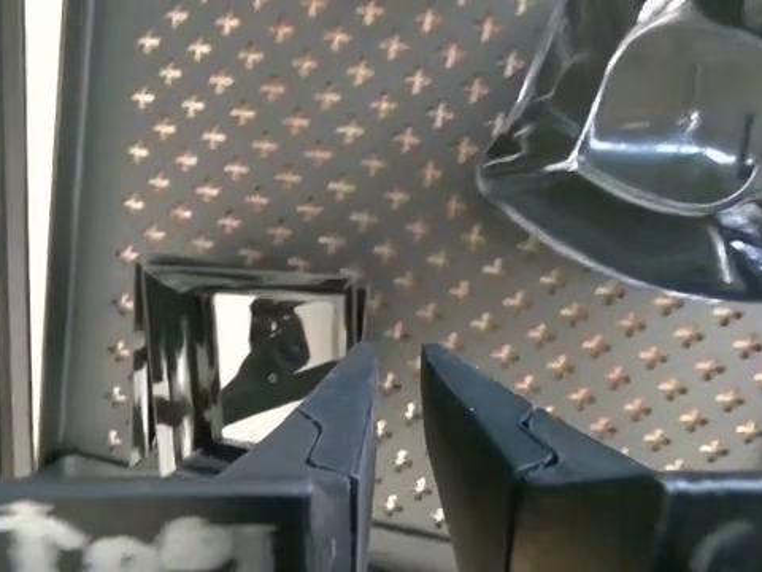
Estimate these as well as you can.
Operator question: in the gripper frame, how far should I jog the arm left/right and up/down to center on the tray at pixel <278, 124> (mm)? You'd move 34mm left and 47mm up.
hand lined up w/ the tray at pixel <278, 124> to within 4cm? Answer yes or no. No.
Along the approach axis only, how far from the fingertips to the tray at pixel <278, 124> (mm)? 61mm in the pointing direction.
